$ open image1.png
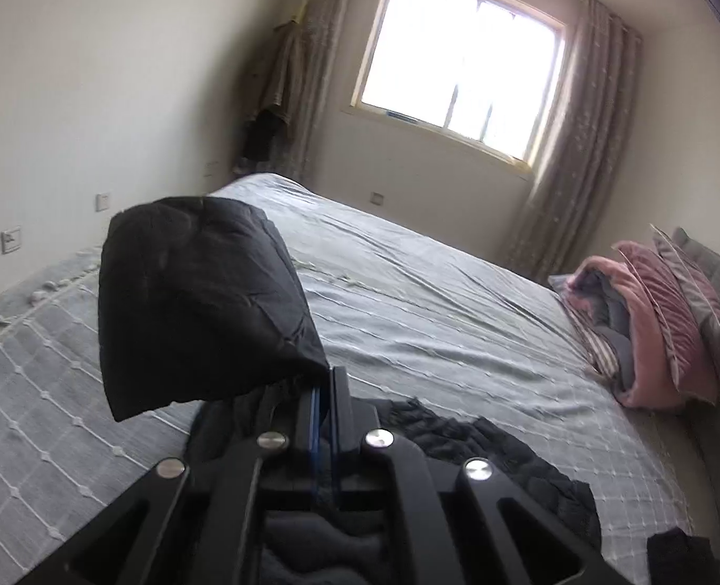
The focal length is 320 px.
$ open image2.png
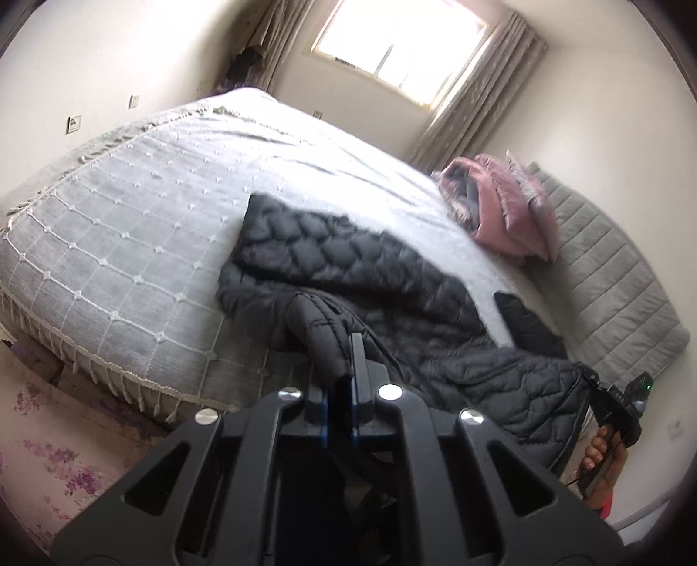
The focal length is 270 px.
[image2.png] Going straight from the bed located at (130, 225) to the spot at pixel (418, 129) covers 2.60 m.
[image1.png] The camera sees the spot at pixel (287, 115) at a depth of 1.72 m.
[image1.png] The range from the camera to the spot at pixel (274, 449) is 0.07 m.
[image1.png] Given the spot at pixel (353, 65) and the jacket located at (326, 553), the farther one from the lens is the spot at pixel (353, 65).
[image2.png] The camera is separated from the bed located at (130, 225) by 0.33 m.
